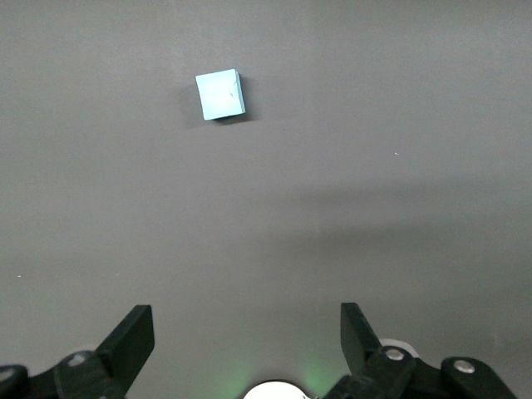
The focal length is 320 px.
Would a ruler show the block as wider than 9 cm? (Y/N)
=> N
